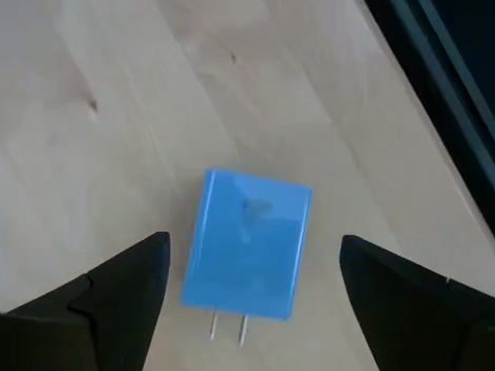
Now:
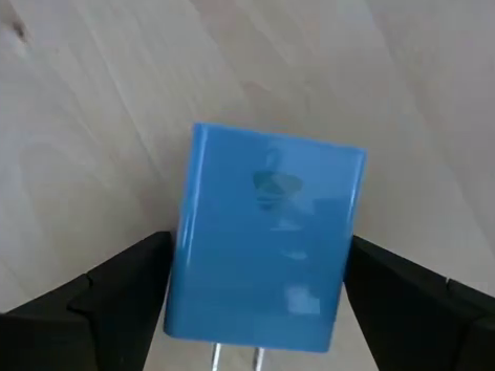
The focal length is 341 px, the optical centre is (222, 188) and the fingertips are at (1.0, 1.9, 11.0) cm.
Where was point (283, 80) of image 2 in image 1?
[262, 141]
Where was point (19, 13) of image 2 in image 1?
[94, 94]
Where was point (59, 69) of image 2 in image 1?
[116, 130]
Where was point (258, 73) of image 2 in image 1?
[246, 136]
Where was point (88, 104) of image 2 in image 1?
[135, 153]
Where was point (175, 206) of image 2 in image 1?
[189, 224]
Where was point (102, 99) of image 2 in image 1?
[144, 150]
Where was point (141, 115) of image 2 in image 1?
[170, 163]
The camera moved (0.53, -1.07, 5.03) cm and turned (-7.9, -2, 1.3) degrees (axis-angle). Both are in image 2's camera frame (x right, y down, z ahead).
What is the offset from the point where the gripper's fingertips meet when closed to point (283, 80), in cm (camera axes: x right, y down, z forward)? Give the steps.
Match in image 1: (262, 141)
Lens distortion: small, but the parallax is too slight for a reliable depth
Depth by eye ~ 10.6 cm
Right of the camera = (x - centre x) * depth / focal length = (283 - 222) * 10.6 / 341 = 1.9 cm
Down from the camera = (y - centre y) * depth / focal length = (80 - 188) * 10.6 / 341 = -3.4 cm
Offset = (right, down, depth) - fingertips = (1.9, -3.4, 10.6) - (1.0, 1.9, 11.0) = (0.9, -5.3, -0.4) cm
Between the fingers? no
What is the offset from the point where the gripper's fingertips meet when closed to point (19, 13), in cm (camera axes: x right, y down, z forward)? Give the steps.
Match in image 1: (94, 94)
Lens distortion: small
Corrected for the turn = (94, 94) rotated by (7.9, 2, -1.3) degrees = (99, 46)
Shift in x = 99 - 19 = 80 px
Pixels from centre = 99 - 222 = -123 px
Depth = (focal length * move right - pixels from centre * move ahead) / shift = (341 * 0.53 - (-123) * 5.03) / 80 = (180.73 - (-618.69)) / 80 = 799.42 / 80 = 10.0 cm
Right of the camera = (x - centre x) * depth / focal length = (19 - 222) * 10.0 / 341 = -6.0 cm
Down from the camera = (y - centre y) * depth / focal length = (13 - 188) * 10.0 / 341 = -5.1 cm
Offset = (right, down, depth) - fingertips = (-6.0, -5.1, 10.0) - (1.0, 1.9, 11.0) = (-7.0, -7.0, -1.0) cm
Between the fingers? no
